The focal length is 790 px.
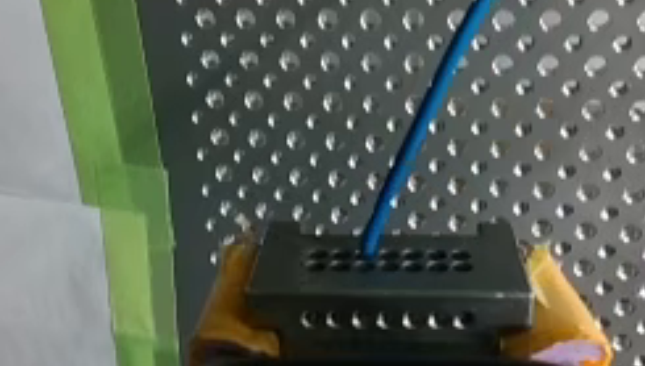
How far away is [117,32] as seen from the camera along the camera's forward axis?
393mm

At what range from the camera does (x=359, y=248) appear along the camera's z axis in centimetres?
12.3

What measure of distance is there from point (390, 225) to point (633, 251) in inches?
4.57

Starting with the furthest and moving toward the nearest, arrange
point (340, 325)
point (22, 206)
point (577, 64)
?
1. point (22, 206)
2. point (577, 64)
3. point (340, 325)

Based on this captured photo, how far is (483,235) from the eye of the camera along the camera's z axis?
0.410 feet

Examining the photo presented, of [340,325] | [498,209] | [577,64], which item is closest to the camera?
[340,325]

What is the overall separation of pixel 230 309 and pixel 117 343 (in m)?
0.38

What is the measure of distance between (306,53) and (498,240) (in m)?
0.26

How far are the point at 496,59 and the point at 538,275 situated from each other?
0.24 metres

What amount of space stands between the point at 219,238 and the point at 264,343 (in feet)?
1.03

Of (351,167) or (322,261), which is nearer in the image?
(322,261)

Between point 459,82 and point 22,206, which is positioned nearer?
point 459,82

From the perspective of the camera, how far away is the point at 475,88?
0.36m

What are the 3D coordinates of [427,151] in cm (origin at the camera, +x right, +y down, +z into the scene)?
(5.0, -1.5, 37.3)

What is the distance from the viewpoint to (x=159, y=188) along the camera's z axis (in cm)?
42.3

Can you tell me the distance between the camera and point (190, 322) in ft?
1.49

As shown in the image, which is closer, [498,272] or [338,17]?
[498,272]

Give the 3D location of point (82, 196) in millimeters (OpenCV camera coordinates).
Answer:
(-129, 7, 439)

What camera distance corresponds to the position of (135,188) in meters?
0.43

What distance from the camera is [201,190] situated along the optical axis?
41.6 cm

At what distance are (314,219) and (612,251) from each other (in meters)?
0.15

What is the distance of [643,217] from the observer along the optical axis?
0.36 metres

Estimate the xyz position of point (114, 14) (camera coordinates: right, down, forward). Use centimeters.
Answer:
(-10.0, -8.2, 39.0)
